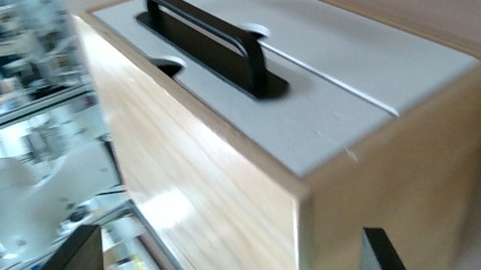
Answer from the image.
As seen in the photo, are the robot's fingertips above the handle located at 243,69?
no
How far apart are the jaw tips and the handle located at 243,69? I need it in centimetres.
about 16.1 centimetres
